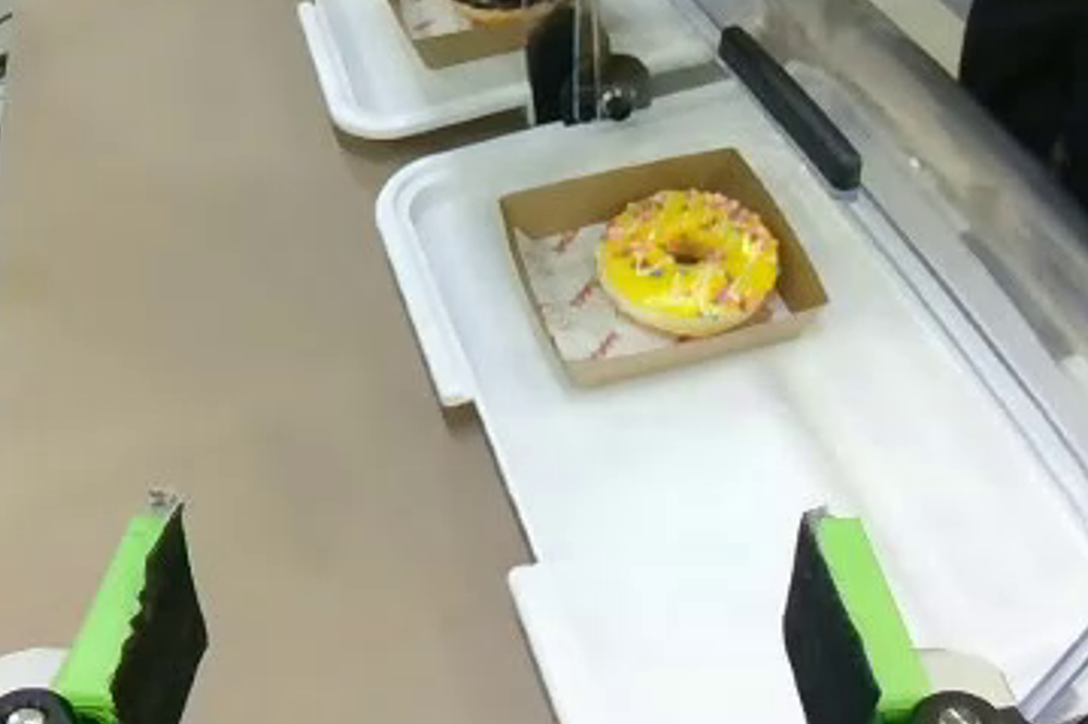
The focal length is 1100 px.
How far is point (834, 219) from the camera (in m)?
0.605
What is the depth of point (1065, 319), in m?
0.317
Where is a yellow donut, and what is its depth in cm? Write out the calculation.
Position in the image: (689, 262)
Edges: (598, 263), (777, 263)
Apparent size = 777 − 598 = 179 px
Physical size ≈ 9.4 cm
Depth = focal length × physical size / apparent size = 1100 × 9.4 / 179 = 57.8 cm
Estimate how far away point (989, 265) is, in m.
0.331
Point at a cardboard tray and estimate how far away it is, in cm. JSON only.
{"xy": [568, 204], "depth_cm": 61.9}
